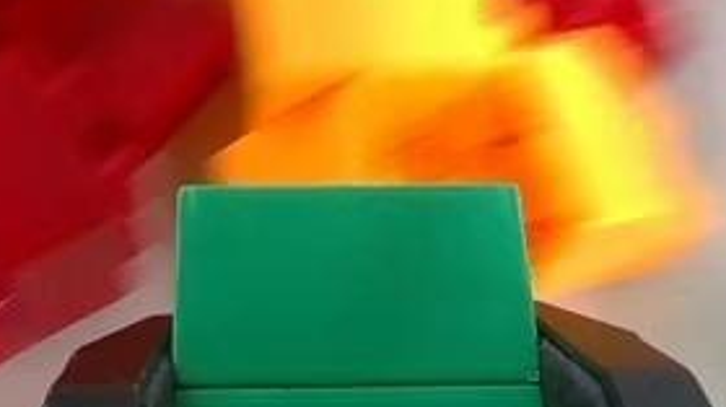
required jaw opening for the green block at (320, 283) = 0.7 inches
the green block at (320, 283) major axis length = 1.2 inches
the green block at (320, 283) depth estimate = 3.6 inches
